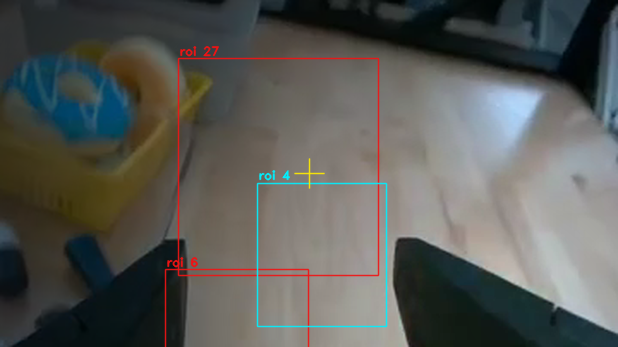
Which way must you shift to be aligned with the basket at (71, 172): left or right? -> Left
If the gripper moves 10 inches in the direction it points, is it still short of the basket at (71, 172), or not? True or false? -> False
